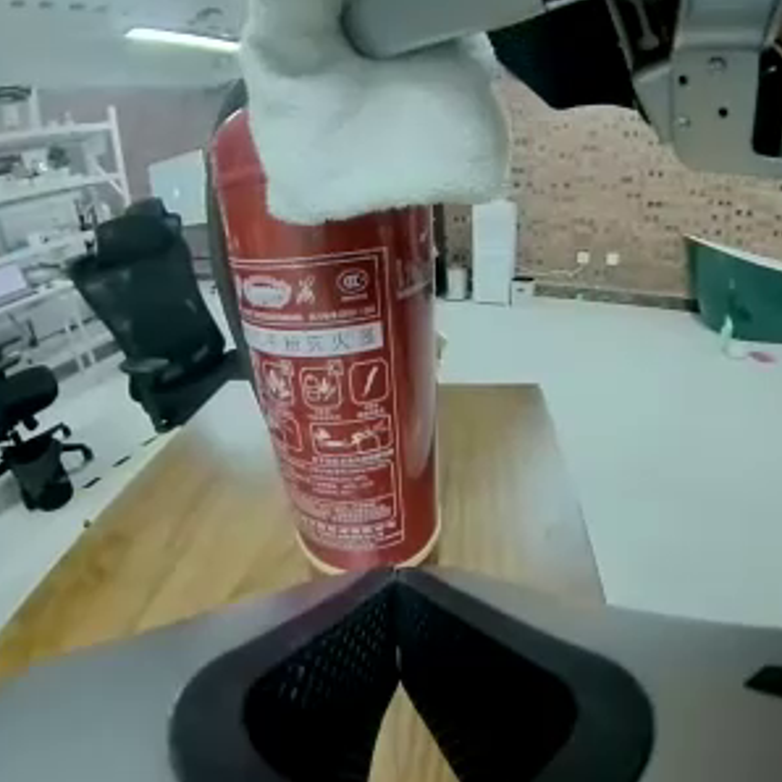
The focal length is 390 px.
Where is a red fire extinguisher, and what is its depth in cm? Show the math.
Pixel: (339, 389)
Opposite edges: (247, 348), (432, 322)
Size in the image = sqrt((432 - 247)^2 + (348 - 322)^2) = 187 px
Real size: about 10.9 cm
Depth = focal length * real size / size in the image = 390 * 10.9 / 187 = 22.7 cm
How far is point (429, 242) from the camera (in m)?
0.223
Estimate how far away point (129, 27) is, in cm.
203.3
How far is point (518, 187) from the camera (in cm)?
312.7
